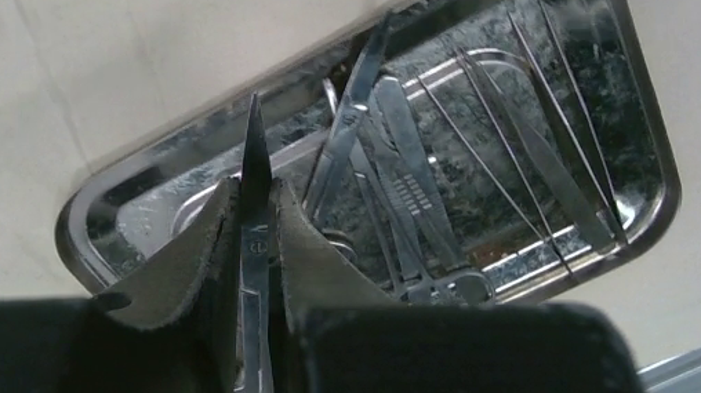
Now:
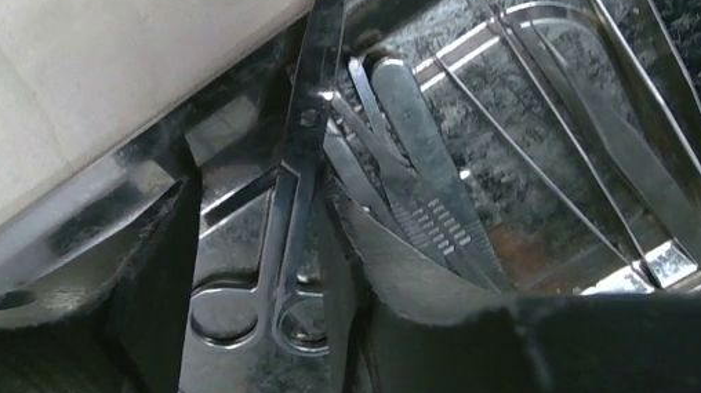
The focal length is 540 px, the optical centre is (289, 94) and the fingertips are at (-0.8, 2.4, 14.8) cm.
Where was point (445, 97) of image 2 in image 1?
[423, 105]
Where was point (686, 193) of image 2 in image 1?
[583, 192]
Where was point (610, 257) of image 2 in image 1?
[529, 232]
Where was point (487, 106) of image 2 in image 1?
[451, 115]
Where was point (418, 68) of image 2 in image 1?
[407, 84]
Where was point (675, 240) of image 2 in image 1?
[575, 225]
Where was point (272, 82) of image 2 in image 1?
[311, 83]
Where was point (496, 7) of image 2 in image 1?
[461, 50]
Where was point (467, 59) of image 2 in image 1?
[440, 82]
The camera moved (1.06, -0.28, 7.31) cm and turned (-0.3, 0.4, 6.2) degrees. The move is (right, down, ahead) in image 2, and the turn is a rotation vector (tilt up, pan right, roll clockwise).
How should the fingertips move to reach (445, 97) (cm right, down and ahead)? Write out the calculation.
Match in image 1: (423, 105)
Lens distortion: small
Corrected for the turn = (423, 105) rotated by (0.3, -0.4, -6.2) degrees = (419, 88)
Disparity in x = 419 - 445 = -26 px
Pixels from centre = 419 - 289 = 130 px
Depth = (focal length * move right - pixels from centre * move ahead) / disparity = (540 * 1.06 - 130 * 7.31) / (-26) = (572.4 - 950.3) / (-26) = -377.9 / (-26) = 14.5 cm
Right of the camera = (x - centre x) * depth / focal length = (445 - 289) * 14.5 / 540 = 4.2 cm
Down from the camera = (y - centre y) * depth / focal length = (97 - 94) * 14.5 / 540 = 0.1 cm
Offset = (right, down, depth) - fingertips = (4.2, 0.1, 14.5) - (-0.8, 2.4, 14.8) = (5.0, -2.3, -0.3) cm
Is that point where the fingertips would close? no
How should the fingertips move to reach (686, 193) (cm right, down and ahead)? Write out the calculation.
Match in image 1: (583, 192)
Lens distortion: small
Corrected for the turn = (583, 192) rotated by (0.3, -0.4, -6.2) degrees = (587, 157)
Disparity in x = 587 - 686 = -99 px
Pixels from centre = 587 - 289 = 298 px
Depth = (focal length * move right - pixels from centre * move ahead) / disparity = (540 * 1.06 - 298 * 7.31) / (-99) = (572.4 - 2178.38) / (-99) = -1605.98 / (-99) = 16.2 cm
Right of the camera ≈ 12.1 cm
Down from the camera ≈ 3.1 cm
Offset = (right, down, depth) - fingertips = (12.1, 3.1, 16.2) - (-0.8, 2.4, 14.8) = (12.9, 0.7, 1.4) cm
Is that point where the fingertips would close? no
